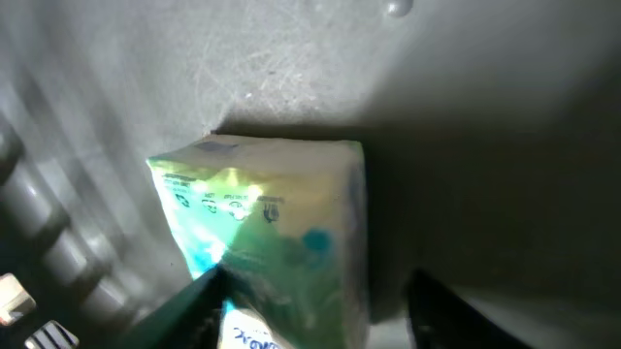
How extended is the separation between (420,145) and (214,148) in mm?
54

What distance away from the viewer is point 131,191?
0.123 metres

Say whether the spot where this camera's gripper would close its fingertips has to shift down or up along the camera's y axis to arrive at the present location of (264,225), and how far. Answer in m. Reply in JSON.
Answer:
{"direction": "up", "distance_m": 0.023}

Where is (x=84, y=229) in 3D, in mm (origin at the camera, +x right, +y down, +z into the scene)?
(-103, 24, 141)

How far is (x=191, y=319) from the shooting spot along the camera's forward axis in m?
0.074

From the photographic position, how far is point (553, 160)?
0.243ft

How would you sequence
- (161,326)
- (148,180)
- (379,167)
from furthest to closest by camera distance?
1. (148,180)
2. (379,167)
3. (161,326)

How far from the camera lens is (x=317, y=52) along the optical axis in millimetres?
81

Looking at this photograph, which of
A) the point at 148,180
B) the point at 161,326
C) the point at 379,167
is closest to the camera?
the point at 161,326

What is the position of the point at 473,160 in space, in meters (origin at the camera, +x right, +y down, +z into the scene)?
(0.041, -0.004, 0.080)

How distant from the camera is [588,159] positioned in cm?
7.2

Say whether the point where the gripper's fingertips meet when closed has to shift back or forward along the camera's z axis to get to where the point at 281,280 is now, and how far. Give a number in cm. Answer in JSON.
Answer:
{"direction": "back", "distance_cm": 2.1}

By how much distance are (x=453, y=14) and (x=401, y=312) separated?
89 millimetres

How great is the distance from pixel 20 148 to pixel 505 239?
0.184m

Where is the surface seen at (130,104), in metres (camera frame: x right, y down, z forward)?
(-0.062, -0.024, 0.107)

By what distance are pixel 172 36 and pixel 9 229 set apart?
0.414 feet

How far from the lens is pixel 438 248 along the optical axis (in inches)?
3.63

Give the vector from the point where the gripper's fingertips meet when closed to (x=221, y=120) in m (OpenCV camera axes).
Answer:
(-0.027, -0.051, 0.003)

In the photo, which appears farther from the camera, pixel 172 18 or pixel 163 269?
pixel 163 269

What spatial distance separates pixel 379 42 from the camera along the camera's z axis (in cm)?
7.6

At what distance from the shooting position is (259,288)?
7.9cm

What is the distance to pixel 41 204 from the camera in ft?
0.457

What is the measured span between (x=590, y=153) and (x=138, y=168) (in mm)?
137

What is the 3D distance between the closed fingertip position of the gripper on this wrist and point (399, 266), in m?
0.029

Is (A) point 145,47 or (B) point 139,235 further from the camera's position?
(B) point 139,235

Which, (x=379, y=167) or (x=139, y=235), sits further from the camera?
(x=139, y=235)

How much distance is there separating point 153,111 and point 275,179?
0.064 m
